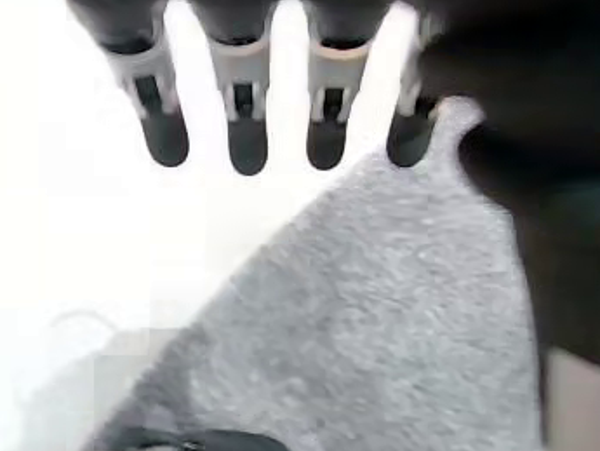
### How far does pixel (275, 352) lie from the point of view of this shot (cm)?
About 60.9 centimetres.

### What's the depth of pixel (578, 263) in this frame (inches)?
About 2.1 inches.

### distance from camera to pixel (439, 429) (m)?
About 0.593 metres.

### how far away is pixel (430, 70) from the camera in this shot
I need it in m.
About 0.060 metres.

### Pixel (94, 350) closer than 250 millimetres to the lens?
No.

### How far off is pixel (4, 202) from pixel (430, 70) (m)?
About 0.709 metres.

